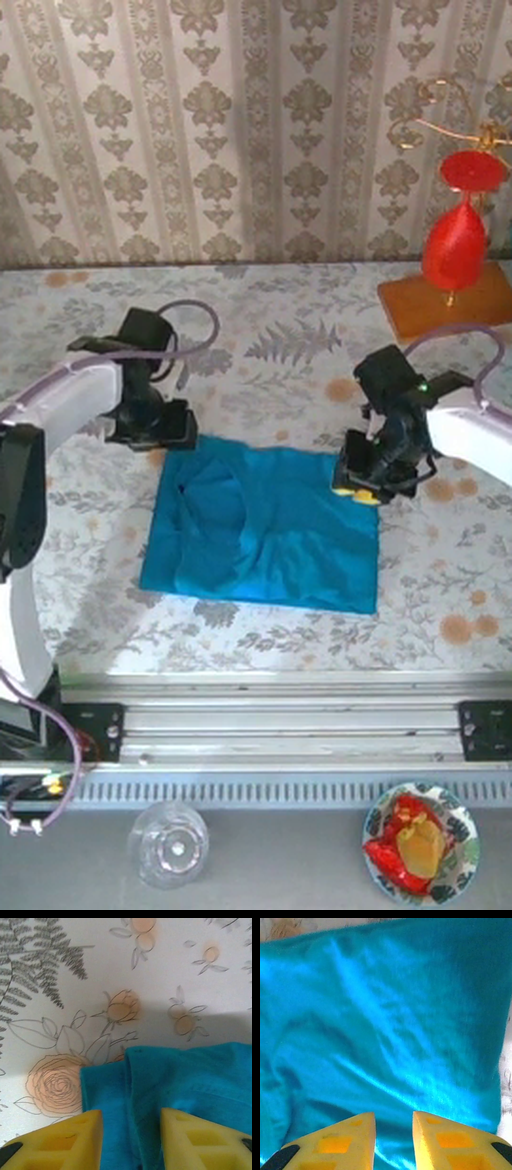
Input: How far is the spot at pixel (348, 971) located from the smooth blue cloth at (379, 1023)?
a. 1.4 centimetres
b. 6.5 centimetres
c. 0.7 centimetres
d. 3.0 centimetres
Output: d.
Input: How far is the spot at pixel (422, 1038) located from the spot at pixel (275, 1102)?
a. 19.8 centimetres
b. 30.1 centimetres
c. 46.0 centimetres
d. 12.9 centimetres
Output: d.
Input: How far is the spot at pixel (372, 1101) located from the spot at pixel (273, 1106)?
a. 8.3 centimetres
b. 27.5 centimetres
c. 15.1 centimetres
d. 4.5 centimetres
Output: a.
